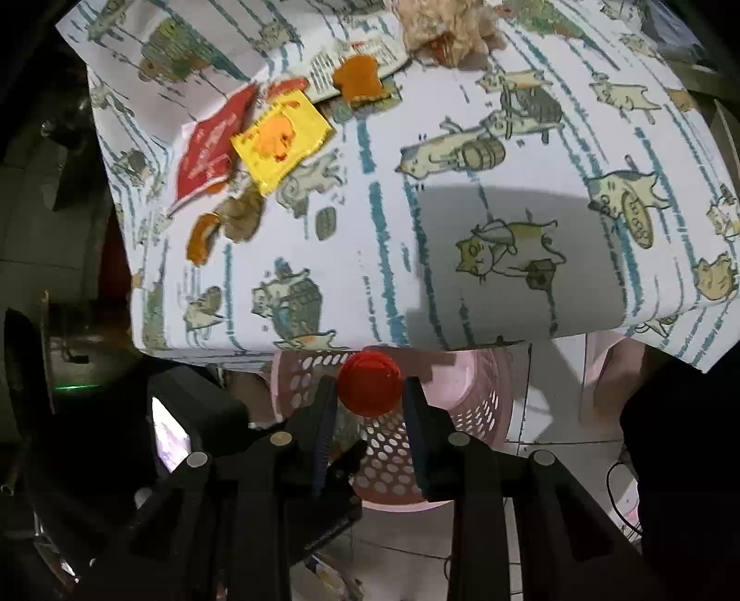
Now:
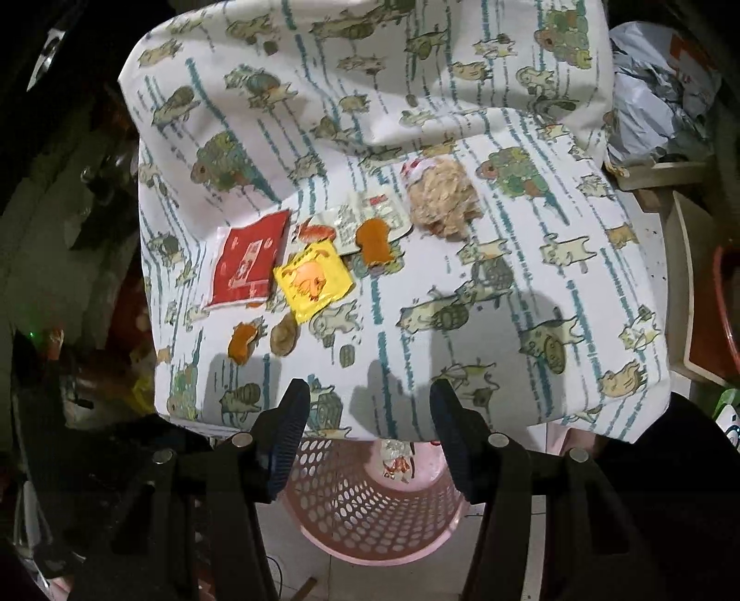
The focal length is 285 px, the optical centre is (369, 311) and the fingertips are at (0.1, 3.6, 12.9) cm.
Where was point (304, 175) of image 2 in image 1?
[273, 44]
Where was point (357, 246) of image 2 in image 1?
[336, 88]
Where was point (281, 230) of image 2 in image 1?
[247, 103]
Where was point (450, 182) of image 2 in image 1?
out of view
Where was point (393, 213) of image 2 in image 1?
[383, 50]
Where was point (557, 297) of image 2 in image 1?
[625, 144]
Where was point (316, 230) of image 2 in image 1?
[284, 86]
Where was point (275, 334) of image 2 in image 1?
[227, 209]
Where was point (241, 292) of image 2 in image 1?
[200, 179]
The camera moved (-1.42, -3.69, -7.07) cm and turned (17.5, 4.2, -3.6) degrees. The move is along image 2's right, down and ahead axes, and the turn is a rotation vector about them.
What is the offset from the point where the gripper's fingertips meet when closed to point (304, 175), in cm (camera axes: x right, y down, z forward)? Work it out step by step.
Same point in image 1: (273, 44)
Lens distortion: too large to triangulate
Depth by eye ≈ 29.3 cm
Right of the camera ≈ -7.5 cm
Down from the camera ≈ -15.6 cm
Offset = (right, down, depth) - fingertips = (-7.5, -15.6, 29.3) - (0.1, 3.6, 12.9) = (-7.6, -19.2, 16.4) cm
Between the fingers? no
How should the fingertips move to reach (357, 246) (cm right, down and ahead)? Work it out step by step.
Same point in image 1: (336, 88)
Lens distortion: too large to triangulate
Depth by eye ≈ 24.0 cm
Right of the camera ≈ -1.1 cm
Down from the camera ≈ -5.6 cm
Offset = (right, down, depth) - fingertips = (-1.1, -5.6, 24.0) - (0.1, 3.6, 12.9) = (-1.2, -9.2, 11.1) cm
Between the fingers? no
